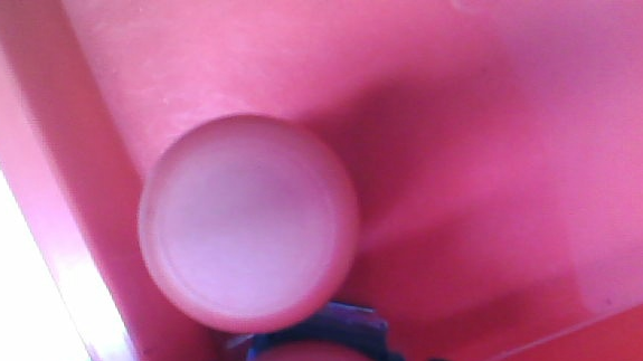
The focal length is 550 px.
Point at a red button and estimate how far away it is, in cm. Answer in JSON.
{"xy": [249, 221], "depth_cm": 9.5}
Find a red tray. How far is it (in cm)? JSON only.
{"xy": [507, 145], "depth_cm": 17.1}
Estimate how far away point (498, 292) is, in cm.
17.6
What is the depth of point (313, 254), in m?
0.096
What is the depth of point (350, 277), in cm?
17.5
